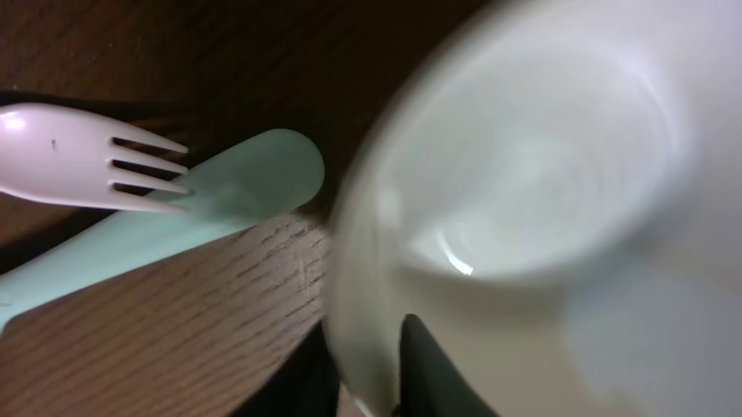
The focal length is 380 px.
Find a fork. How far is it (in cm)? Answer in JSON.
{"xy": [60, 151], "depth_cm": 9.6}
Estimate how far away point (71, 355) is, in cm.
12.9
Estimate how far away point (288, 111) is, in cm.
10.0
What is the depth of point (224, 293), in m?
0.122
